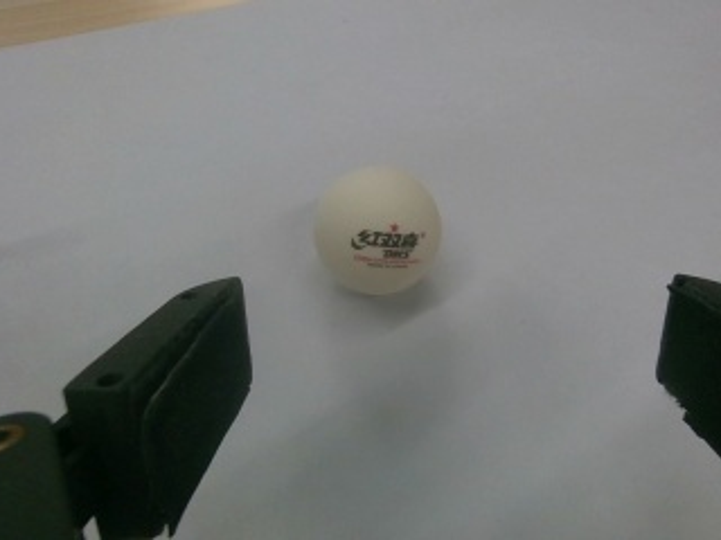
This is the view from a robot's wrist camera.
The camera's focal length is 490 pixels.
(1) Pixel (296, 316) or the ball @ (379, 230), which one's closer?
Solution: Pretty sure it's the ball @ (379, 230).
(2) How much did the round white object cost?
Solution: Can't tell from the photo.
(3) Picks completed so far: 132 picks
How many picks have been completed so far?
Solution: 132 picks have been completed so far.
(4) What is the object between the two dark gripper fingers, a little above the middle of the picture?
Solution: It is a white table tennis ball with printed writing on it.
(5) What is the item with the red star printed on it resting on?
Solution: A plain, pale surface.
